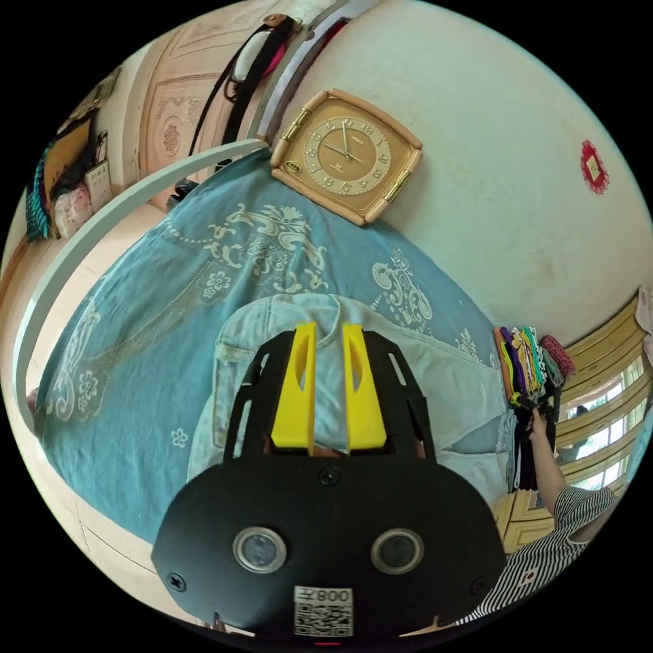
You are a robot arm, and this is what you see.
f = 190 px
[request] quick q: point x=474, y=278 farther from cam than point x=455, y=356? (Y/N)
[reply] Y.
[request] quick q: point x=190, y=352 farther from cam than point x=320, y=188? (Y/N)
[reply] N.
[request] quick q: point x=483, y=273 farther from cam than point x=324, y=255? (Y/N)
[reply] Y.
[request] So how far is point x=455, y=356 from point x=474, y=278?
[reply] It comes to 61.8 centimeters.
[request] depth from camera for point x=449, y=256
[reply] Close to 86.6 centimeters.
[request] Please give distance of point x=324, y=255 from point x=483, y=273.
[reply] Somewhere around 100.1 centimeters.
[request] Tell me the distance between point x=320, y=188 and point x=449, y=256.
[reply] I'd say 75.3 centimeters.
